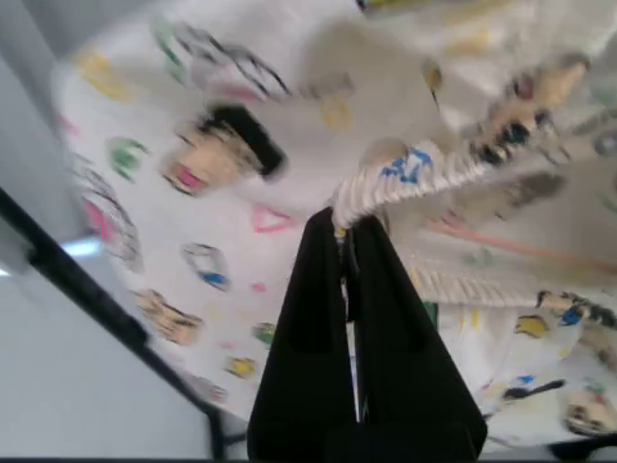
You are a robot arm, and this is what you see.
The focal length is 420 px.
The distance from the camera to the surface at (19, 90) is 99.9 centimeters.
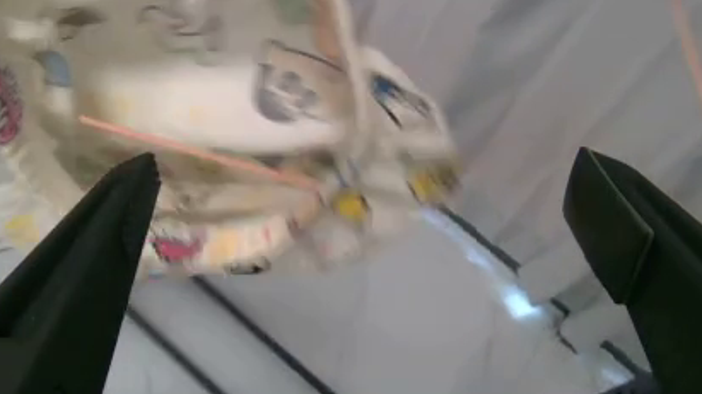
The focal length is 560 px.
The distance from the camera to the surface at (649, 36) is 99.9 centimeters.
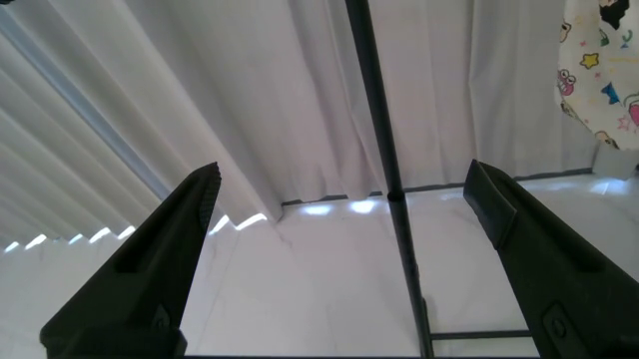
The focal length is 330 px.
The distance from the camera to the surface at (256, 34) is 101.1 centimeters.
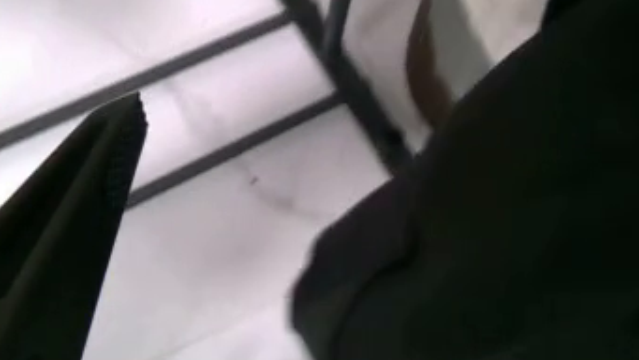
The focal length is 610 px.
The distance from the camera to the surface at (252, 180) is 76.8 centimeters.
